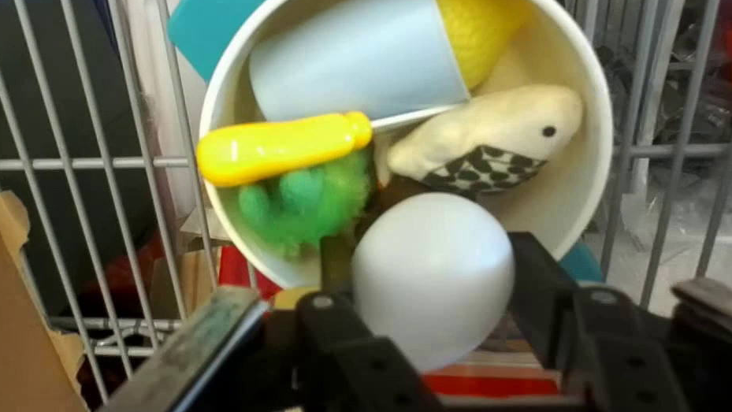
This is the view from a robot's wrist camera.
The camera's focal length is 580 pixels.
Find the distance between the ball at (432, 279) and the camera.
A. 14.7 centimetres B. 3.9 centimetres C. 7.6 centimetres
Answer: A.
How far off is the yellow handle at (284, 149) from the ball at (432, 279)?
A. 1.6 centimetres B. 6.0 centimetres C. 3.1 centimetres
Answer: B.
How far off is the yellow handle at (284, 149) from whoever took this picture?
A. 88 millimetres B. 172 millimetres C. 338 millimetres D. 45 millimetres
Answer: B.
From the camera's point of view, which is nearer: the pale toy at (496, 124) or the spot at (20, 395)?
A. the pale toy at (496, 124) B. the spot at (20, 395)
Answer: A.
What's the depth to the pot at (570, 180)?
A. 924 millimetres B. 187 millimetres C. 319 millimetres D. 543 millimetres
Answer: B.
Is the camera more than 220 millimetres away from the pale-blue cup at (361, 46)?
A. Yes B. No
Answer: B.
